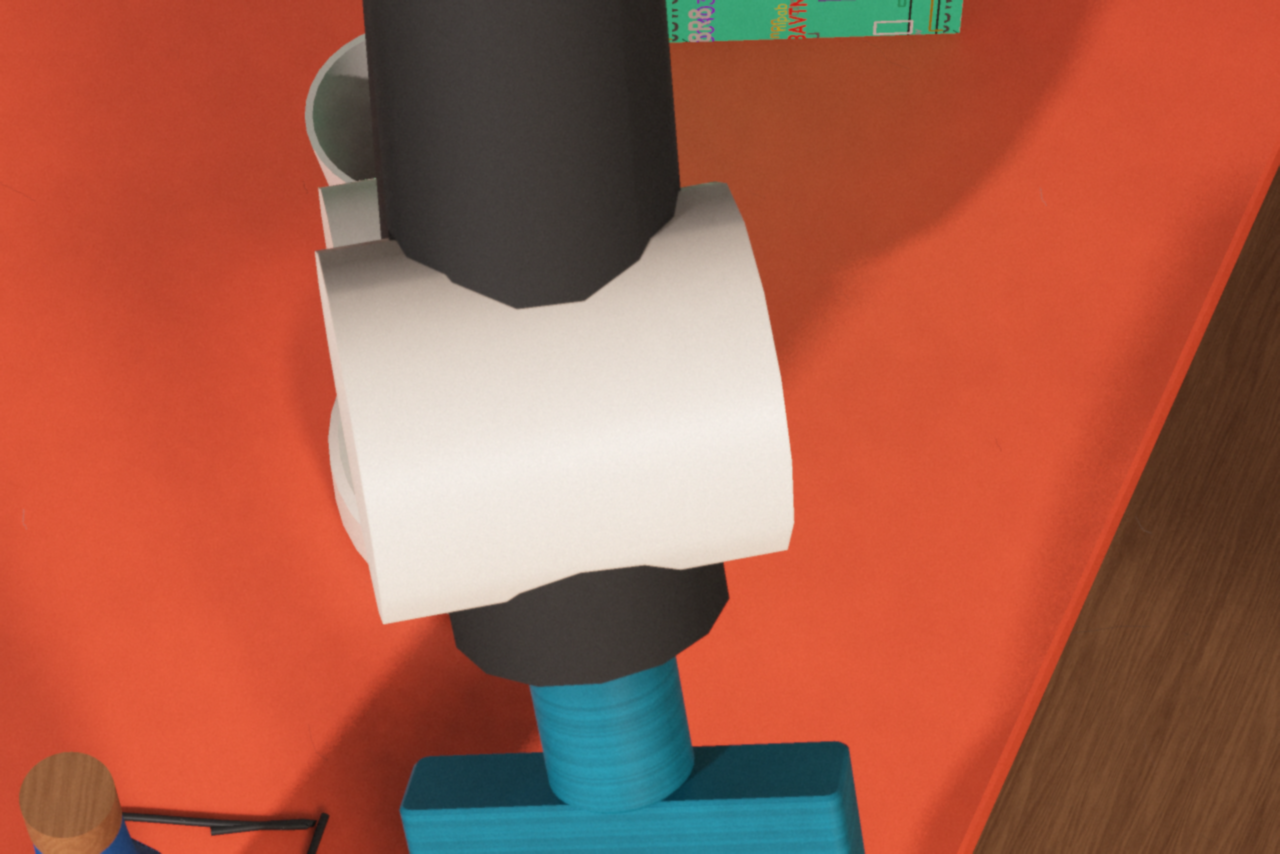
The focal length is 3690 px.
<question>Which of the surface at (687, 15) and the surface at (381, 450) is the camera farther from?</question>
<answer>The surface at (687, 15).</answer>
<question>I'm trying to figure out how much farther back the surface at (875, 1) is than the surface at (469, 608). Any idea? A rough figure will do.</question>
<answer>Approximately 0.5 m.</answer>
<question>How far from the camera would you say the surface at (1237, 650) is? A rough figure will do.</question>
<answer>Approximately 2.2 m.</answer>
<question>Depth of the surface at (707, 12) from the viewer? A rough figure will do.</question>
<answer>Approximately 1.6 m.</answer>
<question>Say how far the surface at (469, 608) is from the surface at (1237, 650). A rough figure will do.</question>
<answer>Approximately 1.2 m.</answer>
